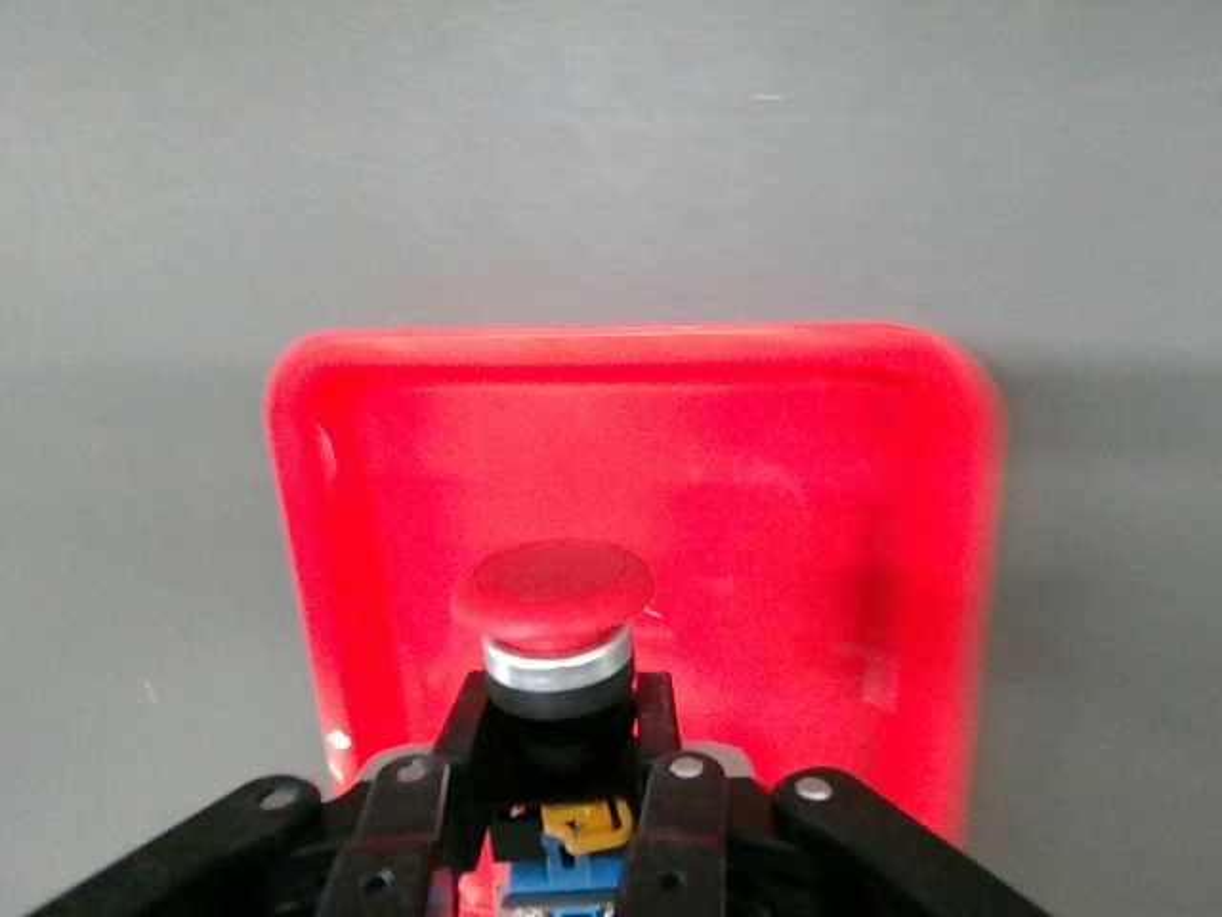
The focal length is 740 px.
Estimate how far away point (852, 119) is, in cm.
24.1
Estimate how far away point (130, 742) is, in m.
0.412
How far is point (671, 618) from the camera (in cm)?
30.8
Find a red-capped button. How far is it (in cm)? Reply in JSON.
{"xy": [541, 597], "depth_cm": 13.2}
